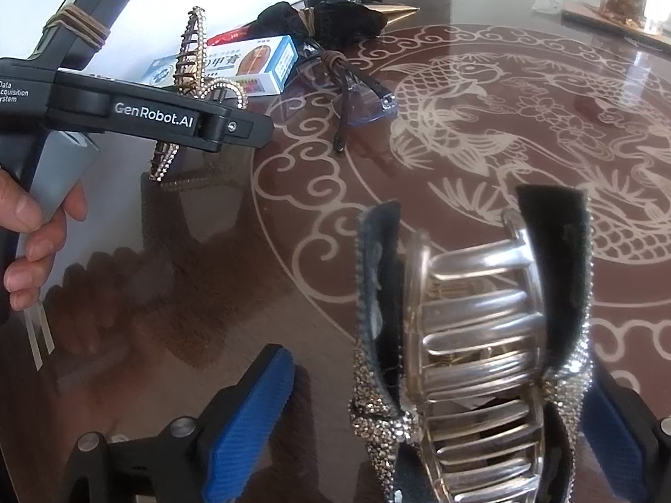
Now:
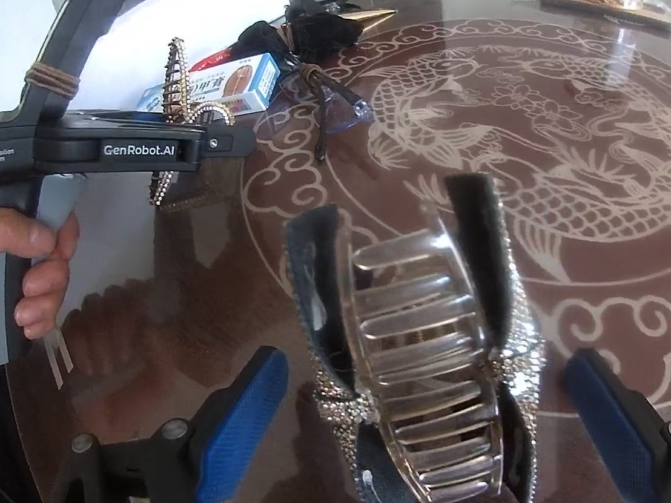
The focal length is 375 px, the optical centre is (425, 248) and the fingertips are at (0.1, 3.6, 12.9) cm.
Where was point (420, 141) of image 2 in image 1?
[445, 143]
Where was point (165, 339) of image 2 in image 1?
[153, 326]
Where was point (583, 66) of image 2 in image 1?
[605, 85]
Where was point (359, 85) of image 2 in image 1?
[380, 79]
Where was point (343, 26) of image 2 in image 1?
[367, 17]
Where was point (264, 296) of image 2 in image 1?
[271, 291]
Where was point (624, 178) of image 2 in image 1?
[645, 201]
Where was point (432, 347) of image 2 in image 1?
[491, 365]
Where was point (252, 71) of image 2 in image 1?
[270, 52]
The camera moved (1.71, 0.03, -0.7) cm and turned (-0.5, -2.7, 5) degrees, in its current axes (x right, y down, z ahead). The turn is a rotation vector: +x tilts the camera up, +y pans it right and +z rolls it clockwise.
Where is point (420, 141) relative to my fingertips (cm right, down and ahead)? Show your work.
In image 1: (445, 143)
Lens distortion: small
Without the rotation = (445, 143) rotated by (0.5, 2.7, -5) degrees = (453, 137)
Disparity in x = 453 − 420 = 33 px
Pixels from centre = 453 − 425 = 28 px
Depth = (focal length × move right − pixels from centre × move ahead) / disparity = (375 × 1.71 − 28 × (-0.7)) / 33 = (641.25 − (-19.6)) / 33 = 660.85 / 33 = 20.0 cm
Right of the camera ≈ -0.3 cm
Down from the camera ≈ -5.9 cm
From the fingertips = (right, down, depth) − fingertips = (-0.3, -5.9, 20.0) − (0.1, 3.6, 12.9) = (-0.4, -9.5, 7.1) cm
If I closed now, would that point be between the fingertips? no
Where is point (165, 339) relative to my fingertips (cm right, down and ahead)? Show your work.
In image 1: (153, 326)
Lens distortion: too large to triangulate
Depth ≈ 13.9 cm
Right of the camera ≈ -12.1 cm
Down from the camera ≈ 4.2 cm
From the fingertips = (right, down, depth) − fingertips = (-12.1, 4.2, 13.9) − (0.1, 3.6, 12.9) = (-12.2, 0.6, 1.0) cm
If I closed now, would that point be between the fingertips? no
